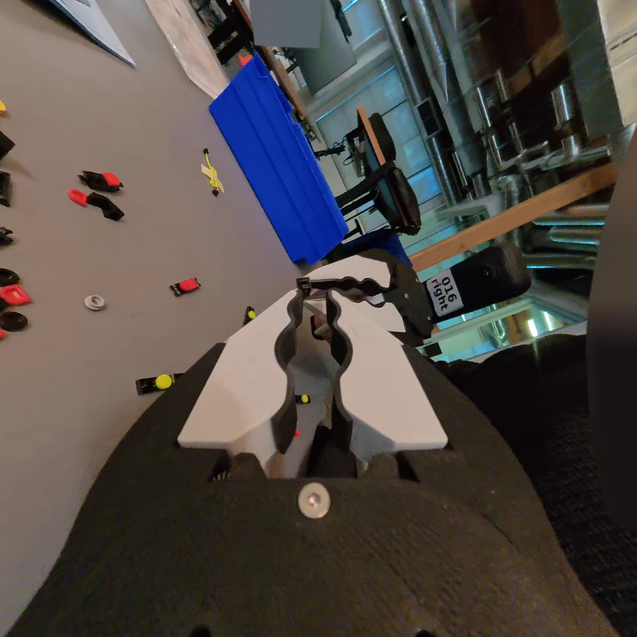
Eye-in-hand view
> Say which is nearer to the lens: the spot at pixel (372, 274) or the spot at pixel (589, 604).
The spot at pixel (589, 604)
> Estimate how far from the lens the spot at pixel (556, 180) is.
3049 mm
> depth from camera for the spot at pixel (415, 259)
2829 mm
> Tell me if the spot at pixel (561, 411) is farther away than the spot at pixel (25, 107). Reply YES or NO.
YES
